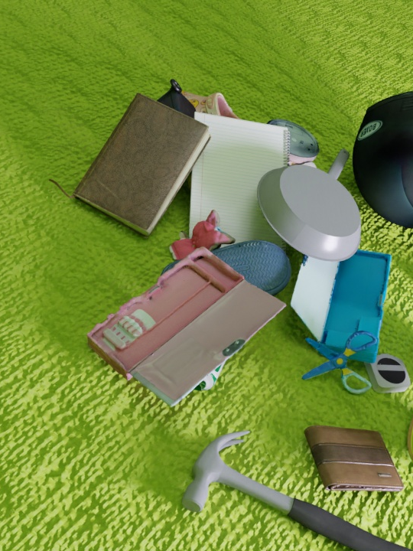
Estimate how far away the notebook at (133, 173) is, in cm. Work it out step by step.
Edge pixels: (177, 110), (110, 216)
Physical size ≈ 20.7 cm
Size in pixels = √((177 - 110)² + (216 - 110)²) = 125 px
Focal length ≈ 700 px
Depth = focal length · physical size / size in pixels = 700 · 20.7 / 125 = 115.9 cm
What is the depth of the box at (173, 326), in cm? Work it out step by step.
Edge pixels: (124, 376), (242, 276)
Physical size ≈ 21.6 cm
Size in pixels = √((242 - 124)² + (376 - 276)²) = 155 px
Depth = focal length · physical size / size in pixels = 700 · 21.6 / 155 = 97.5 cm
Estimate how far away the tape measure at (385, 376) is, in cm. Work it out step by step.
Edge pixels: (367, 374), (408, 374)
Physical size ≈ 6.4 cm
Size in pixels = 408 - 367 = 41 px
Depth = focal length · physical size / size in pixels = 700 · 6.4 / 41 = 109.3 cm
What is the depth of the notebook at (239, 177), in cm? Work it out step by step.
Edge pixels: (238, 118), (238, 242)
Physical size ≈ 21.4 cm
Size in pixels = 242 - 118 = 124 px
Depth = focal length · physical size / size in pixels = 700 · 21.4 / 124 = 120.8 cm
